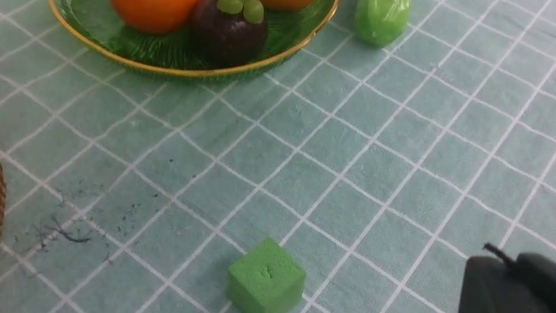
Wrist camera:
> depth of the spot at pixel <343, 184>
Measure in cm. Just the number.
48
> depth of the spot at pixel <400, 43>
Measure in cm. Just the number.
60
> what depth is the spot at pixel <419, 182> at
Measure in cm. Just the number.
49
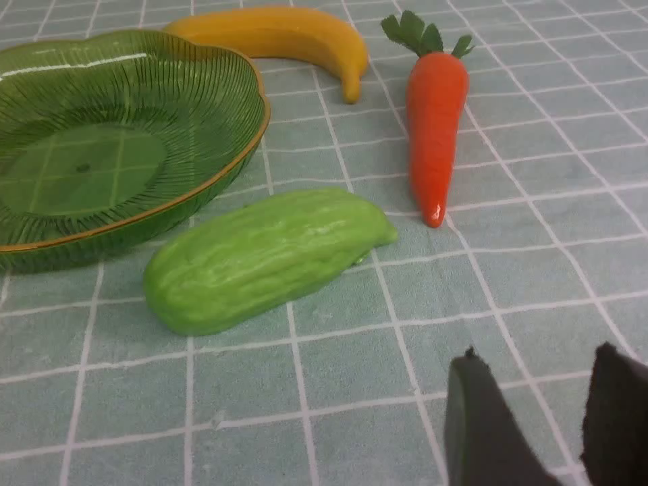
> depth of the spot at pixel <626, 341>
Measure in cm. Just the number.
27
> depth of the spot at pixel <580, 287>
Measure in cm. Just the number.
30
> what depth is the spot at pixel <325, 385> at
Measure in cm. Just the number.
26
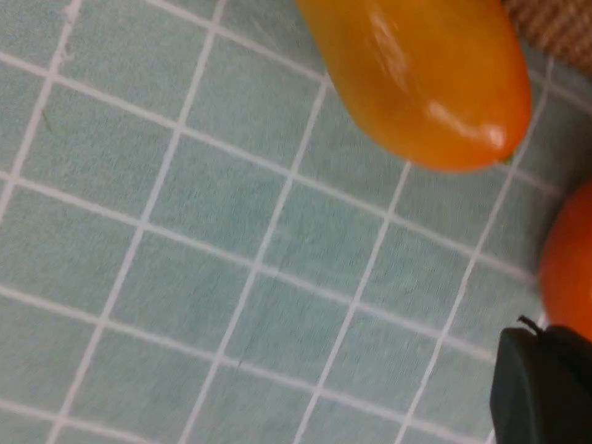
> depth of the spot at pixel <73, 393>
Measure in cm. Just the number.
21
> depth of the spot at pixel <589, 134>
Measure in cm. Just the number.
27
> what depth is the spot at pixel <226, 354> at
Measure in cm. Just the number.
23
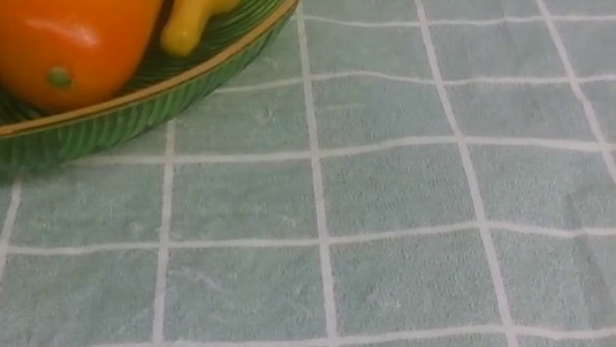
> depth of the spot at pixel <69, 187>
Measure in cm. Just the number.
33
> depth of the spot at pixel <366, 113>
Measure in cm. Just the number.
36
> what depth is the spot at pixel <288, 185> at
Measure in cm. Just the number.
33
